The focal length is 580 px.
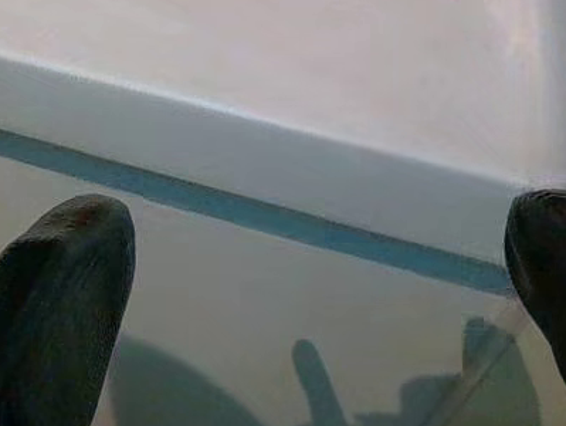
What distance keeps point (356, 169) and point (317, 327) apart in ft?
0.34

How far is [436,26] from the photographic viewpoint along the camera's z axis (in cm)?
20.3

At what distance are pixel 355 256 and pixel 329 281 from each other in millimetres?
21

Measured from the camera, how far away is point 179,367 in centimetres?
33.7

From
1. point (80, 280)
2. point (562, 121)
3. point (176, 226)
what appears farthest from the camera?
point (176, 226)

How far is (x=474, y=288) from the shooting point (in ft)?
0.65

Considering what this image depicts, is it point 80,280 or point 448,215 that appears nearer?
point 80,280

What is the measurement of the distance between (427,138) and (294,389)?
0.19m

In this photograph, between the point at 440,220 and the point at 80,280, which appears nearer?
the point at 80,280

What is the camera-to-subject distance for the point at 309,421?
329 millimetres

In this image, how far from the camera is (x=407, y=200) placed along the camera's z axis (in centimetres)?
16.8

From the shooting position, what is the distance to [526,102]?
0.17 metres

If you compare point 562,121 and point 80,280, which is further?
point 562,121

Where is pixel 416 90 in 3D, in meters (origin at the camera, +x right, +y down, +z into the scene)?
(0.042, -0.038, 0.177)

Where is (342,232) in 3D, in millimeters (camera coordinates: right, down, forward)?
(20, 6, 201)

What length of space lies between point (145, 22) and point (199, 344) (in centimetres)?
17.4

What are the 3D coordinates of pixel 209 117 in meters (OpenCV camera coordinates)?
(-0.022, -0.029, 0.172)

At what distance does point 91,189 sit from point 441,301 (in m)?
0.14

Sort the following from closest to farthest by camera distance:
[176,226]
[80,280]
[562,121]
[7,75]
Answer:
[80,280], [562,121], [7,75], [176,226]

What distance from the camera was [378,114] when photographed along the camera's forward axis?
0.555ft

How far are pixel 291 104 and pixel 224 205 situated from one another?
0.182 feet

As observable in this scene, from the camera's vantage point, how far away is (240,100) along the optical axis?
0.17 meters

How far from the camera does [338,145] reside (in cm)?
16.2
